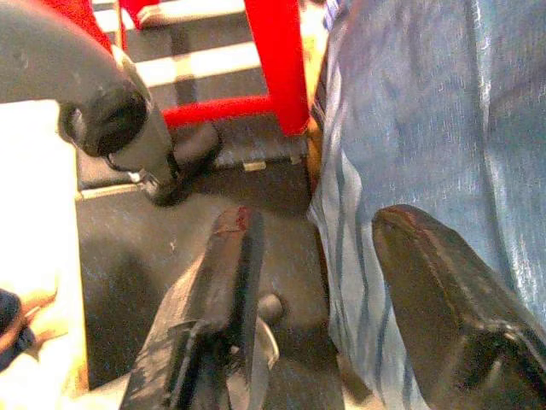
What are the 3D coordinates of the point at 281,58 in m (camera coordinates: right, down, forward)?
(0.014, -0.192, 0.465)

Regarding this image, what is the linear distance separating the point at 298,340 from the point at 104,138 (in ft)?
1.601

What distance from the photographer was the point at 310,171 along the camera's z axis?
69.5cm

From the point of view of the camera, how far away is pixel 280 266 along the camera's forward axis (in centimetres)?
66.7

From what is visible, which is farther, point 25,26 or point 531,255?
point 25,26

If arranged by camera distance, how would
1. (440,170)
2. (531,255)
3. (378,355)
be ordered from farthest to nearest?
(378,355) > (440,170) > (531,255)

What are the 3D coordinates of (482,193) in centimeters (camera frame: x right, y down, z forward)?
(11.1, -0.4, 18.1)

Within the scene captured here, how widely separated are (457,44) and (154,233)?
2.049 feet

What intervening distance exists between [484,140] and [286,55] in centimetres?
33.3

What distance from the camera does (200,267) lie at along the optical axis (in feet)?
0.228

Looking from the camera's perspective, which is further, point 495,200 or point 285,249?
point 285,249

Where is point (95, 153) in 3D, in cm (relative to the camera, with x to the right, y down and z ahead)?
(-18.1, -4.9, 35.4)

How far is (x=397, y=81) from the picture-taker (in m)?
0.260

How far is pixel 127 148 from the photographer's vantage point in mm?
389

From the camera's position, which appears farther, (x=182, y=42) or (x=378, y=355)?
(x=182, y=42)

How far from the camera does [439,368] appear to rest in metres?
0.067

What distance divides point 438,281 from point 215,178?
0.659 metres

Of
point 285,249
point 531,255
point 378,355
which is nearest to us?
point 531,255

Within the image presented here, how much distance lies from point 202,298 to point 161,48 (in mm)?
815

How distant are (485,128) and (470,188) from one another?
0.107 feet

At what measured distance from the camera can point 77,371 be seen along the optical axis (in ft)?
2.222

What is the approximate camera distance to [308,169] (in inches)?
27.32

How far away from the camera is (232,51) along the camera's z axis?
0.745 meters
